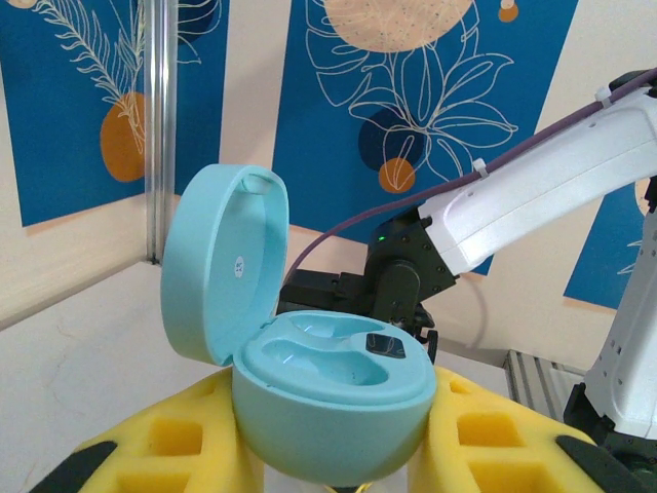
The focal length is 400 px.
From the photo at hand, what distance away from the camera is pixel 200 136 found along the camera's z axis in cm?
77.2

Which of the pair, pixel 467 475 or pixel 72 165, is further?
pixel 72 165

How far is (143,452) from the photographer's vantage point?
0.062 meters

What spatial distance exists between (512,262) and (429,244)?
0.429 meters

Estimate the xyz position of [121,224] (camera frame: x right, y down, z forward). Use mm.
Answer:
(-396, -38, 765)

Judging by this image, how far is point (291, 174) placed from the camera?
0.742 metres

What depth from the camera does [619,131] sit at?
0.271 meters

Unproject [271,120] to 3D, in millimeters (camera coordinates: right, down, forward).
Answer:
(-104, -221, 721)

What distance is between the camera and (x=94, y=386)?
19.27 inches

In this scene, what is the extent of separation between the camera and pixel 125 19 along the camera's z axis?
655 mm

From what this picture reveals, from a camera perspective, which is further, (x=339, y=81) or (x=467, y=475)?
(x=339, y=81)

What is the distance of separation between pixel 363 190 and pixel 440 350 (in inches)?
13.14

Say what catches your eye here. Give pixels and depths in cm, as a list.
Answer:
- teal charging case [329, 395]: 6.3 cm
- round lid [222, 263]: 8.3 cm

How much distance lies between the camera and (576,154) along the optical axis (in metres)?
0.281

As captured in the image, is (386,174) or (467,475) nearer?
(467,475)

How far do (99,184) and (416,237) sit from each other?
23.89 inches

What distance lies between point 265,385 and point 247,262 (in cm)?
3.7

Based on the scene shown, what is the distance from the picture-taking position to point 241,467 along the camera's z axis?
65mm
